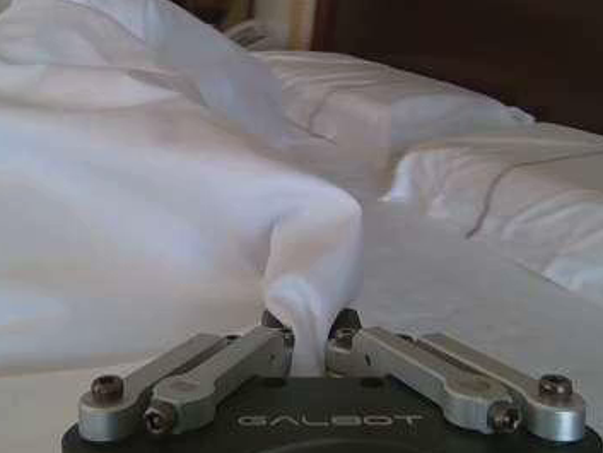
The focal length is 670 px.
Depth of the spot at pixel [378, 60] from the viewer?
~1.89m
What depth does the camera see the spot at pixel [463, 240] at?
~0.96m
I want to know how far the spot at pixel [378, 60] is from the spot at pixel [451, 156].
~0.94m
Range to the spot at pixel [569, 82]?
~1.35m
Is it the spot at pixel [448, 93] or the spot at pixel [463, 229] that's closer to the camera?
the spot at pixel [463, 229]
